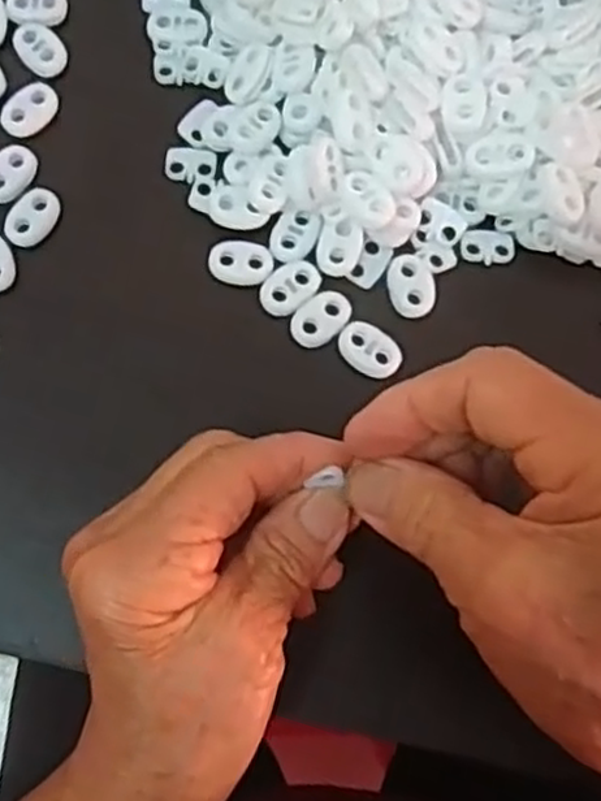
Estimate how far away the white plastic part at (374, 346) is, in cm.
30.2
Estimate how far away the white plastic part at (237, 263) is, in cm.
30.8
